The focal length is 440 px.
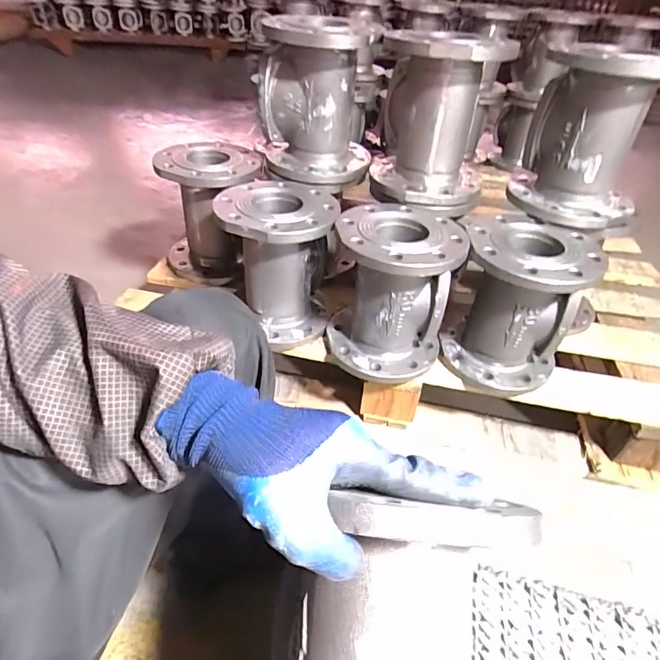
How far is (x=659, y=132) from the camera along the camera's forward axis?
2.137 m

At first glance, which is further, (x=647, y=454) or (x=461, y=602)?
(x=647, y=454)

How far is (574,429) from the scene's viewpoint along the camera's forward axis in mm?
852

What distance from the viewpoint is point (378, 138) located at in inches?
65.96

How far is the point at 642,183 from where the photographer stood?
6.894ft

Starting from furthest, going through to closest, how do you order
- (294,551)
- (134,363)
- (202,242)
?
(202,242)
(134,363)
(294,551)

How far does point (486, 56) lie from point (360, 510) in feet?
1.977

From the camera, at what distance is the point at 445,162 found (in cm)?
73.4

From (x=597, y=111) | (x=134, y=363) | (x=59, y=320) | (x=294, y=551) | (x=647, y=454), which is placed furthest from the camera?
(x=647, y=454)

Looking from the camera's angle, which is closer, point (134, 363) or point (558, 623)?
point (134, 363)

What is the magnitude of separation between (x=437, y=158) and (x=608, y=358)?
484 millimetres

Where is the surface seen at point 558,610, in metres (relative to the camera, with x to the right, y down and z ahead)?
(0.235, 0.289, 0.457)

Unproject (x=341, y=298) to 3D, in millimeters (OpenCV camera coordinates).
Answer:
(24, -64, 917)

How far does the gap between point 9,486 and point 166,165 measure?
0.643m

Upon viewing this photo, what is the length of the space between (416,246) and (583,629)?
472 mm

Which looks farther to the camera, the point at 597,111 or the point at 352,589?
the point at 597,111

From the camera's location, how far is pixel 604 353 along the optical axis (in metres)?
0.825

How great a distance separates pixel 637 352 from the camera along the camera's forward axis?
0.828 m

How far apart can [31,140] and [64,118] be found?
0.524m

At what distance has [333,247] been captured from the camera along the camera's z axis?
922 mm

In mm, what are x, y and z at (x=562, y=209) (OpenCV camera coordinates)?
(361, -187, 689)

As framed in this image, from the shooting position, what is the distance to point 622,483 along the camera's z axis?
2.527ft

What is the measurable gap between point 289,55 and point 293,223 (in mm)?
275
